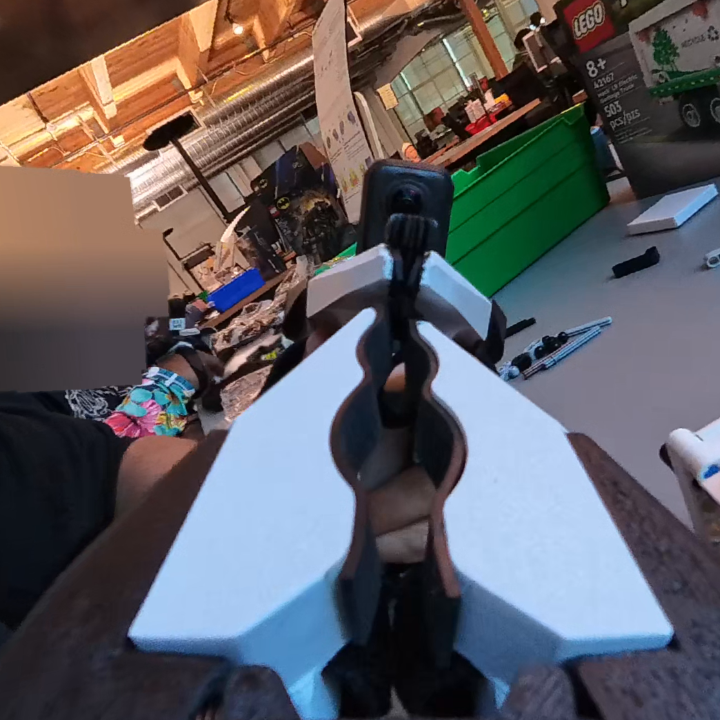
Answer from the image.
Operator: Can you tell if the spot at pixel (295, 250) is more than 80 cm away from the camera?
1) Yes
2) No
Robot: 1
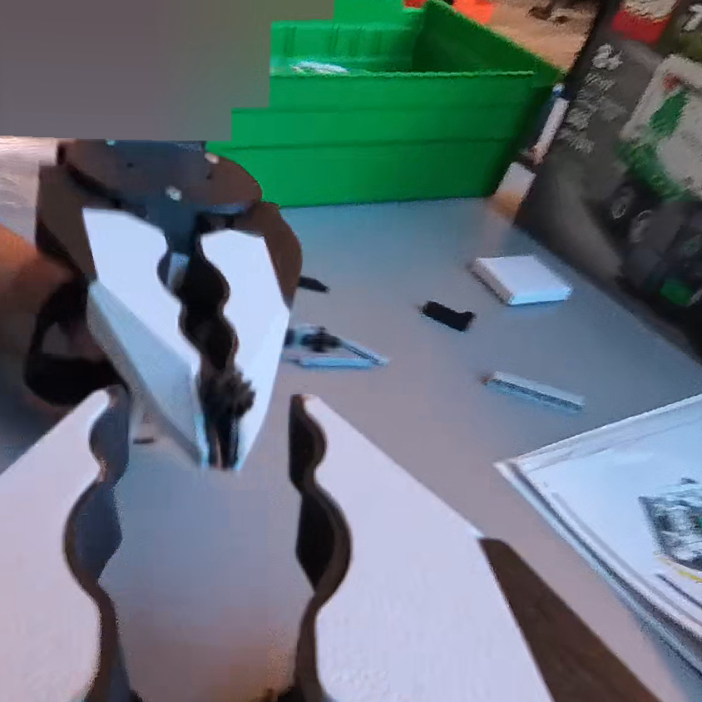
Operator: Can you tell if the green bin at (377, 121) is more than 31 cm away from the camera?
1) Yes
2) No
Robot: 1
